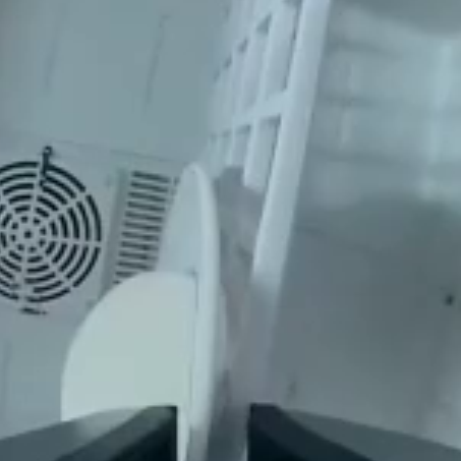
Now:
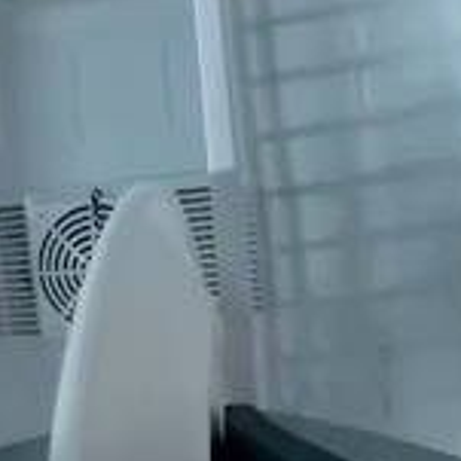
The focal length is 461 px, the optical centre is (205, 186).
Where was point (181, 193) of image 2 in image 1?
[138, 177]
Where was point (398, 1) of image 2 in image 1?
[397, 55]
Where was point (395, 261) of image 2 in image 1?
[325, 297]
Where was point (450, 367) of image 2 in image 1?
[347, 408]
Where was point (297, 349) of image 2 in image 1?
hidden
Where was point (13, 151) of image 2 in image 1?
out of view
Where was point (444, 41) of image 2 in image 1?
[426, 105]
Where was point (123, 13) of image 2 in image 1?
out of view
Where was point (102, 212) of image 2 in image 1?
[50, 174]
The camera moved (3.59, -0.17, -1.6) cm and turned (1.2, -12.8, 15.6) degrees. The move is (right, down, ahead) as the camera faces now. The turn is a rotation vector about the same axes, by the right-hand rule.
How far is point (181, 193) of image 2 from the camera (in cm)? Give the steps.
Same point in image 1: (138, 177)
Lens distortion: small
With the camera's turn undone = (138, 177) rotated by (-1.2, 12.8, -15.6) degrees = (242, 191)
Disparity in x = 242 - 181 = 61 px
Pixels from centre = 242 - 205 = 37 px
Depth = (focal length · move right - pixels from centre · move ahead) / disparity = (461 · 3.59 - 37 · (-1.6)) / 61 = (1654.99 - (-59.2)) / 61 = 1714.19 / 61 = 28.1 cm
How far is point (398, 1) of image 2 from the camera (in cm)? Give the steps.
Same point in image 1: (397, 55)
Lens distortion: too large to triangulate
Estimated depth ≈ 27.2 cm
